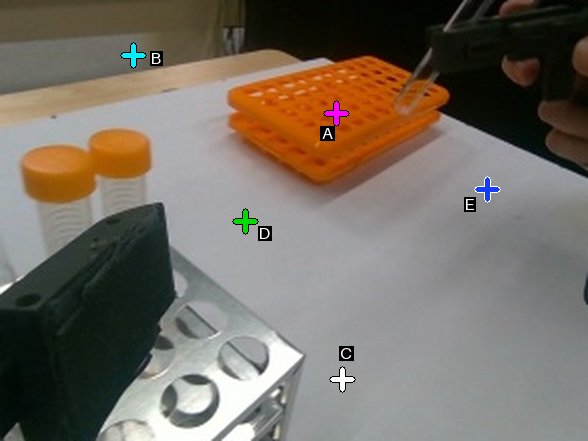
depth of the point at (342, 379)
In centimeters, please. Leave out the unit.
24.3

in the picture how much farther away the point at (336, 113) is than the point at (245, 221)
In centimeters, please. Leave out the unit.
6.9

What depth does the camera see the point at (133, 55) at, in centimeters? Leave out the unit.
223.4

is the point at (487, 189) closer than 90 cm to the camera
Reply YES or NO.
YES

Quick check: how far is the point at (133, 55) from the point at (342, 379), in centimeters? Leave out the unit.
234.2

